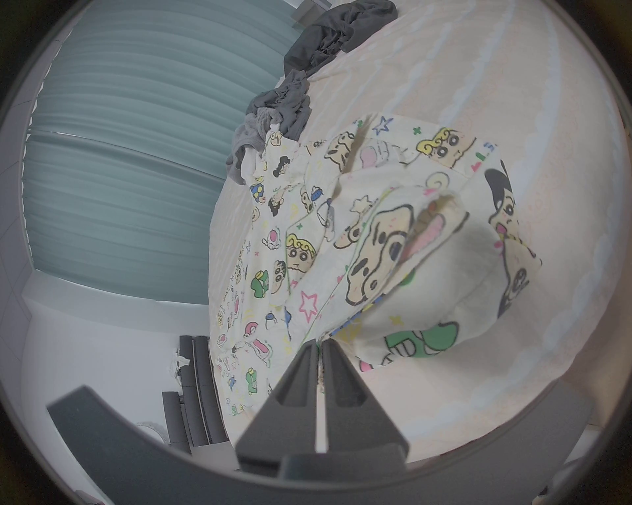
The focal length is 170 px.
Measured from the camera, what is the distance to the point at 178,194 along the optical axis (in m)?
1.186

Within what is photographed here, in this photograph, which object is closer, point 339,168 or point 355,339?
point 355,339

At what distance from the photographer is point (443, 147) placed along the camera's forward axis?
0.098 meters

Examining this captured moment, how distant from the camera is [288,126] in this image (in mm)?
303

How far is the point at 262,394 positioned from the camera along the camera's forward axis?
208mm

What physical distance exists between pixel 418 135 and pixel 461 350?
0.163m

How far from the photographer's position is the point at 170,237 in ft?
4.446

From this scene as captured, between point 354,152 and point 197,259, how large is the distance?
2.004m

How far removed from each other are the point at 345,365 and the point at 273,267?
0.707ft

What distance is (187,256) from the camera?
5.123ft

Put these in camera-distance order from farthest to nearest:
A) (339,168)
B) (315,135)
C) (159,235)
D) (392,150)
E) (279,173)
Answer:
(159,235) → (279,173) → (315,135) → (339,168) → (392,150)

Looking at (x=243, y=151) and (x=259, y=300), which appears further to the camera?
(x=243, y=151)

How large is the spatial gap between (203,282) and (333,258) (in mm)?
2241

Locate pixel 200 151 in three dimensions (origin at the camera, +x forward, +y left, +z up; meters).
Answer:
(1.079, 0.920, 0.805)

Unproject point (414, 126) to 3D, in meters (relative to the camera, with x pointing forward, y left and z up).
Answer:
(0.116, -0.087, 0.111)

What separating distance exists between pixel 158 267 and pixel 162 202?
0.758 metres

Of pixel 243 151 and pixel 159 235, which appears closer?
pixel 243 151

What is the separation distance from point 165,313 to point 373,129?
97.39 inches

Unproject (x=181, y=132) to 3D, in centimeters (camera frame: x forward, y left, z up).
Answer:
(91.2, 101.9, 91.7)

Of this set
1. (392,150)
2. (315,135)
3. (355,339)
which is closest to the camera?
(355,339)

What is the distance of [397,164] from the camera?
127 mm

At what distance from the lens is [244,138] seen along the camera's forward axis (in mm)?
332

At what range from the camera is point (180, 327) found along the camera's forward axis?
157.3 centimetres
